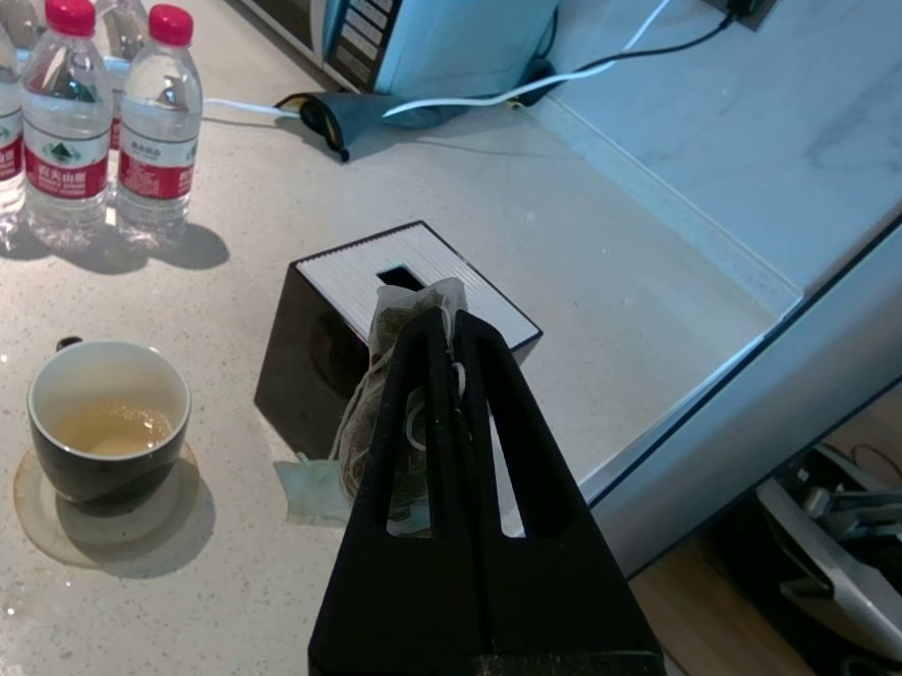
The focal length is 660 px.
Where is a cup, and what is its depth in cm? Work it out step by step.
Location: (99, 372)
Endpoints: (109, 340), (109, 502)
Size in the image = 502 - 340 = 162 px
Real size: about 10.2 cm
Depth = focal length * real size / size in the image = 660 * 10.2 / 162 = 41.6 cm
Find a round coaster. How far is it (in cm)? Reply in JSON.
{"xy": [90, 540], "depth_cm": 43.5}
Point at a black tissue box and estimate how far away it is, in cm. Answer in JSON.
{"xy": [316, 356], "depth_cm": 45.1}
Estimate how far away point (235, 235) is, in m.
0.664
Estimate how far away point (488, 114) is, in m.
1.009
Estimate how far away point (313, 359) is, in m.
0.456
